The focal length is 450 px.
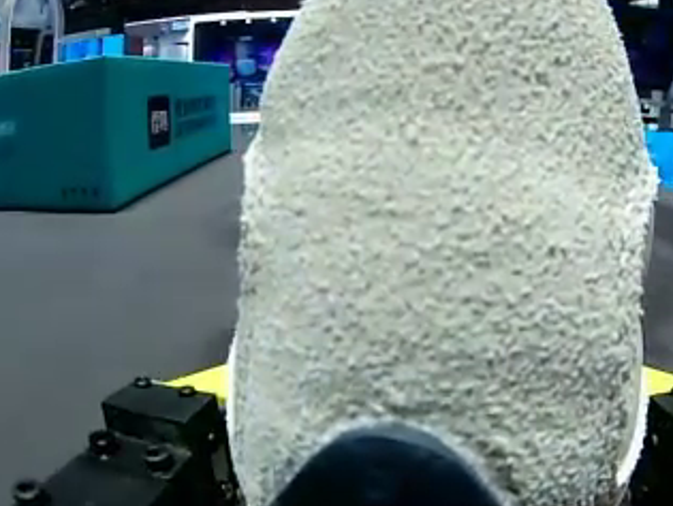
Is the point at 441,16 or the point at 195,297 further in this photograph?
the point at 195,297

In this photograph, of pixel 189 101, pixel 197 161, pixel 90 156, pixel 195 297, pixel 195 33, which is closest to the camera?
pixel 195 297

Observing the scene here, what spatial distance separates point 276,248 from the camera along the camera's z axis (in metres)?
0.065

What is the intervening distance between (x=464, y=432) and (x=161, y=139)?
0.486 metres

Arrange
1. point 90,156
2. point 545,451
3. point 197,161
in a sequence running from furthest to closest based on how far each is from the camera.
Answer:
point 197,161 > point 90,156 > point 545,451

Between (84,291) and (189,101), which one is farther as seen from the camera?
(189,101)

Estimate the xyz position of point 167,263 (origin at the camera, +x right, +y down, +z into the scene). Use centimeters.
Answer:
(-11.0, 0.9, 27.9)

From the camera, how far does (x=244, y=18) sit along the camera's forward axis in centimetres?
514.4

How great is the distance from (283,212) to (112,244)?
29.8 centimetres

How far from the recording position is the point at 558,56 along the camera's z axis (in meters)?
0.054

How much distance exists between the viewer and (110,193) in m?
0.381

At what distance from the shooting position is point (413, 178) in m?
0.057

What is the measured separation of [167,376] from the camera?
0.169 m

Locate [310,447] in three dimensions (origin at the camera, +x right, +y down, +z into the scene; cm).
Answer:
(-0.5, 2.7, 6.0)

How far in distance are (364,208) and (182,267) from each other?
0.776 feet

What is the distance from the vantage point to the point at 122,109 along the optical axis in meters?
0.380

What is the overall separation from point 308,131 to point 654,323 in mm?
200

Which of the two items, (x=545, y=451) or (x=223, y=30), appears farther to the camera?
(x=223, y=30)

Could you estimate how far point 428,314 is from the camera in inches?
2.22

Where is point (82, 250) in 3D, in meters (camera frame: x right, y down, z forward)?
(-0.192, 0.004, 0.300)

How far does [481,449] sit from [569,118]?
1.85 inches

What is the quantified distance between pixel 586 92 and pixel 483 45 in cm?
1.6

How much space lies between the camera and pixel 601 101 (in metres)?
0.054
